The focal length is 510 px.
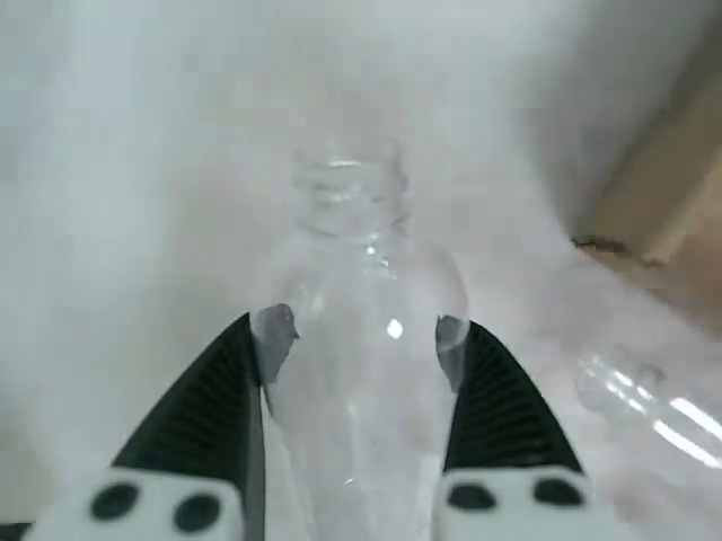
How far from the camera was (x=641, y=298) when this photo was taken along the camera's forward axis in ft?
0.501

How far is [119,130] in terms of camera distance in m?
0.167

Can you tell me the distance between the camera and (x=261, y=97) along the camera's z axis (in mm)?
162

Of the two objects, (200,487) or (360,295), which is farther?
(360,295)

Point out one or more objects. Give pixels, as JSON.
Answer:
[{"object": "clear bottle", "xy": [361, 283]}]

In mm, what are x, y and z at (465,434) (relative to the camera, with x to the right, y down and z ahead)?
(17, 30, 93)

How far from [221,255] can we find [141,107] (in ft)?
0.179

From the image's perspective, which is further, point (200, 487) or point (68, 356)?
point (68, 356)

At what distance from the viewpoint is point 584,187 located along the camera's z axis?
6.02 inches

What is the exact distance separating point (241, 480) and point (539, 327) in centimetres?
10.5

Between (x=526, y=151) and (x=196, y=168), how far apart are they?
10.4 cm

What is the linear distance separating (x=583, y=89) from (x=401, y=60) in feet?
0.182

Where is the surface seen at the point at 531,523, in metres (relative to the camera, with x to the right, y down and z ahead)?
(0.022, 0.035, 0.070)

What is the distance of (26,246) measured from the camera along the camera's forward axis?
0.173 meters

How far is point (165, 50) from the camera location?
0.540 ft

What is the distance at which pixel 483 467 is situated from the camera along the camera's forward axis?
3.33 inches

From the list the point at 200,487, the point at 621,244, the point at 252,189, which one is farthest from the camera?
the point at 252,189

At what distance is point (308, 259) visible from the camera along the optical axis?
0.159m
